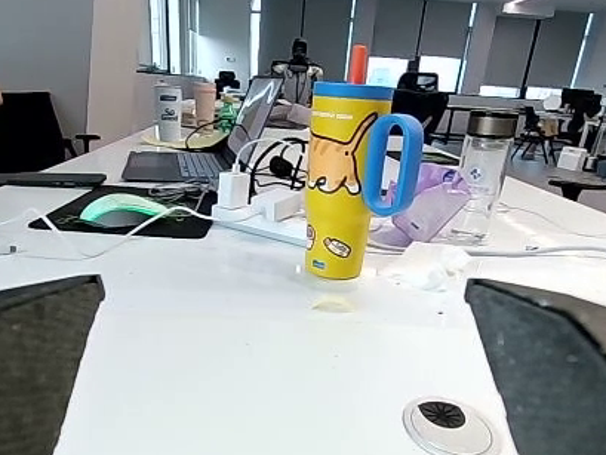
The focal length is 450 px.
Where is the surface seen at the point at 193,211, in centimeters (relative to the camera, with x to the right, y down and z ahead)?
(-16.8, -2.4, 67.9)

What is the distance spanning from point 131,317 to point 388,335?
8.92 inches

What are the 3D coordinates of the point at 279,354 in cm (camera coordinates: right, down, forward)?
(-1.9, 10.1, 34.7)

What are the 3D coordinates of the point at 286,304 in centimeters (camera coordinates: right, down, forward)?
(-1.6, 7.6, 43.3)

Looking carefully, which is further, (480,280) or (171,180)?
(171,180)

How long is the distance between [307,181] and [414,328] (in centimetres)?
19.1

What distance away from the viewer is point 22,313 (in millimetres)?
65

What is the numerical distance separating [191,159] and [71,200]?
0.389 meters

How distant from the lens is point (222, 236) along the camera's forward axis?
2.009 ft

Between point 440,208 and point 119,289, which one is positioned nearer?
point 119,289

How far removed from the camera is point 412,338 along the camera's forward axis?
390mm

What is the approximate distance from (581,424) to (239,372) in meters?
0.284

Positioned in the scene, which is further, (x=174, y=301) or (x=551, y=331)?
(x=174, y=301)

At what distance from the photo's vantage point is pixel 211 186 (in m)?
0.837

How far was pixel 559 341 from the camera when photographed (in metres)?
0.067

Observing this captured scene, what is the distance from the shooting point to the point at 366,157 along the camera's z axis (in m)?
0.462

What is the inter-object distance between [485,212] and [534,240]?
0.106 meters

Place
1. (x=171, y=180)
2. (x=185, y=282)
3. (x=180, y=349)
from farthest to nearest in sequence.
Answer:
(x=171, y=180) > (x=185, y=282) > (x=180, y=349)

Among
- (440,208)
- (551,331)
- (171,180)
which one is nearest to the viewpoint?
(551,331)

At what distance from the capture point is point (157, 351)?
336mm

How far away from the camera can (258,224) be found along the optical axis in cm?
61.4

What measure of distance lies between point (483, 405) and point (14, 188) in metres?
0.812

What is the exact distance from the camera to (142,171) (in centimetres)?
93.4
